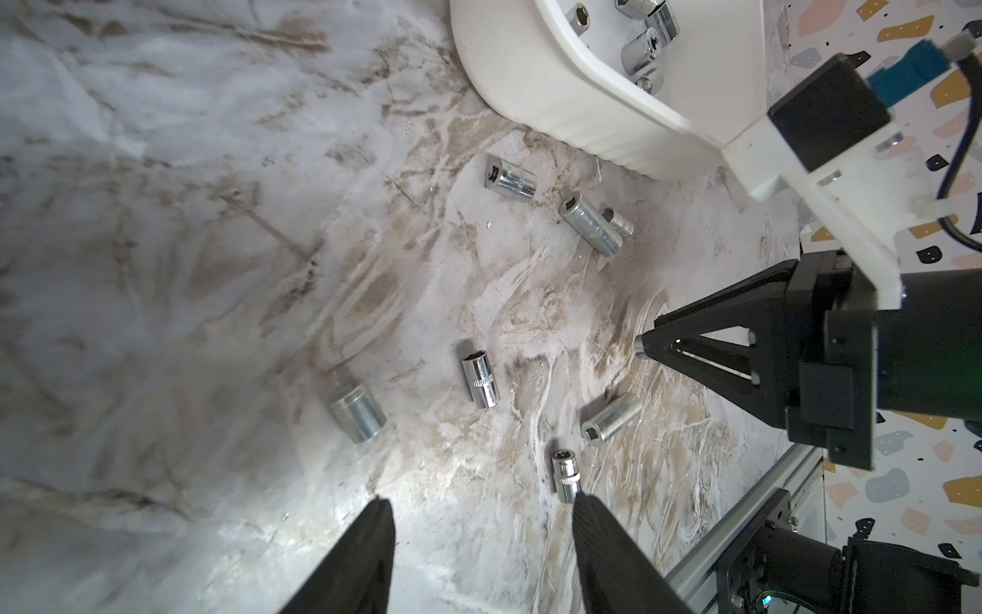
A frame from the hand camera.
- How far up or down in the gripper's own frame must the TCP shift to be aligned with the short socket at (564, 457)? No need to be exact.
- In gripper coordinates, the vertical correction needed to align with the short socket at (564, 457) is 74 millimetres down.
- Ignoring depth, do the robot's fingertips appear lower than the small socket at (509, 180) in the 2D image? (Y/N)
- Y.
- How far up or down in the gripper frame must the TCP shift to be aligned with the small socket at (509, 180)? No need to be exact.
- On the wrist cam picture, the small socket at (509, 180) is away from where the fingers aim, vertically, by 67 millimetres up.
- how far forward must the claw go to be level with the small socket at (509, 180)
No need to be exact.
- Moving straight along its axis, the tool tip reaches the level of the small socket at (509, 180) after 127 millimetres.
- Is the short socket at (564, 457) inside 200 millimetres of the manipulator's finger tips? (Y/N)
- Y
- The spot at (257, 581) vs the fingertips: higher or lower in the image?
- The spot at (257, 581) is lower in the image.
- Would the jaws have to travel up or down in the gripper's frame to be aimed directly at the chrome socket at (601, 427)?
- For pointing at the chrome socket at (601, 427), the required vertical shift in the gripper frame is down.
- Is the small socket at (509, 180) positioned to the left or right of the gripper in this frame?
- Aligning the TCP with the small socket at (509, 180) requires a shift to the right.
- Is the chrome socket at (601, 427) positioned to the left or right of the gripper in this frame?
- Compared with the jaws, the chrome socket at (601, 427) is off to the right.
